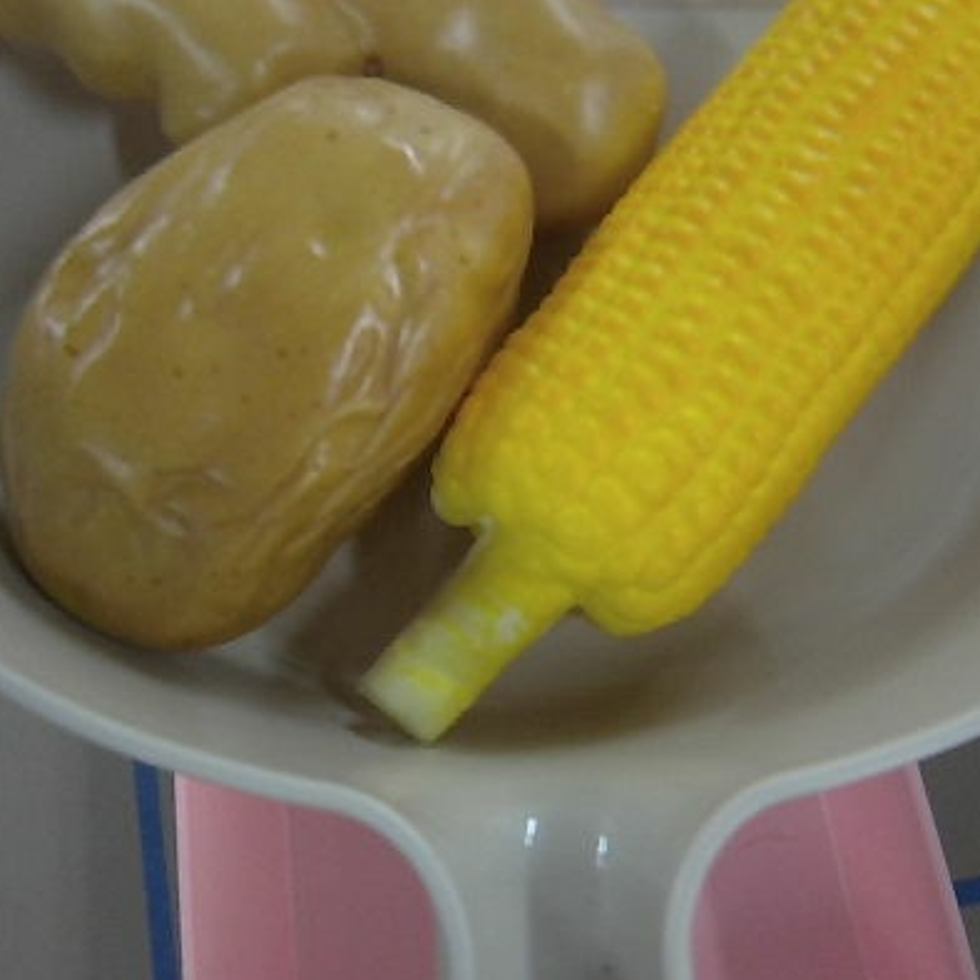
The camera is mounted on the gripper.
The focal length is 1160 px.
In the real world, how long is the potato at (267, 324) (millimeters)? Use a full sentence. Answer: The true length of the potato at (267, 324), not its pixel size, is 92 millimeters.
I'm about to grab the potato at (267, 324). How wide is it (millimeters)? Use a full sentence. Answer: The physical width of the potato at (267, 324) comes out to 57 millimeters.
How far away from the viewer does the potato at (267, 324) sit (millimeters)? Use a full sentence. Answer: From the lens, the potato at (267, 324) is about 156 millimeters away.
